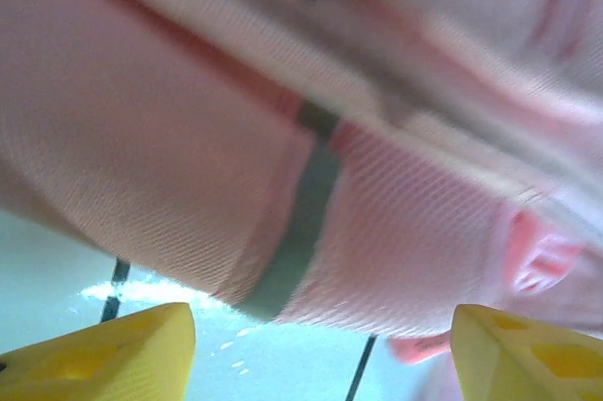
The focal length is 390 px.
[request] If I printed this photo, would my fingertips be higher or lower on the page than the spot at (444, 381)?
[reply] higher
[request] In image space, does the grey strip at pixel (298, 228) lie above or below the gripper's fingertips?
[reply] above
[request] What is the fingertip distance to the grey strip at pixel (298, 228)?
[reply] about 1.0 inches
